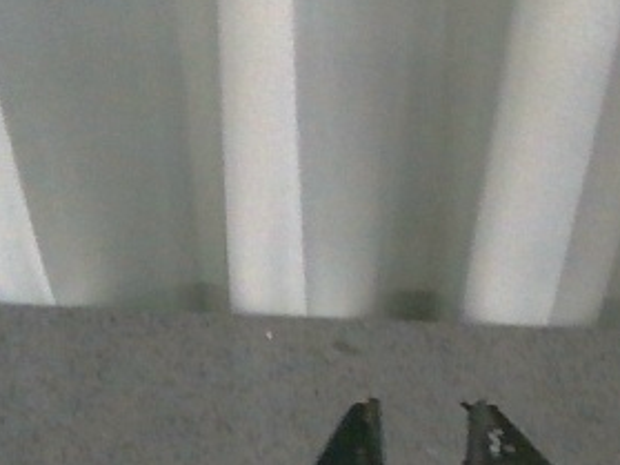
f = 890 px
1. Would you say the spot at (410, 330) is behind the spot at (541, 67), depth-wise, from the camera's view? True or false?
true
2. If I'm looking through this camera, how far away is the spot at (387, 323), in centimeters? Use a full sentence.
The spot at (387, 323) lies at roughly 53.6 centimeters from the camera.
3. What depth does the camera see the spot at (423, 408) at, in centimeters? Use a full sentence.
As far as I can tell, the spot at (423, 408) is 47.5 centimeters from the camera.
4. How far is the spot at (463, 272) from where the picture was taken, in centimeters? Use a full sentence.
Seen from the camera, the spot at (463, 272) lies at a depth of 54.8 centimeters.
5. How far apart are the spot at (210, 343) and the spot at (410, 330) in real space, point to point, in centimeters? Use a full sentence.
The direct distance between the spot at (210, 343) and the spot at (410, 330) works out to 11.9 centimeters.
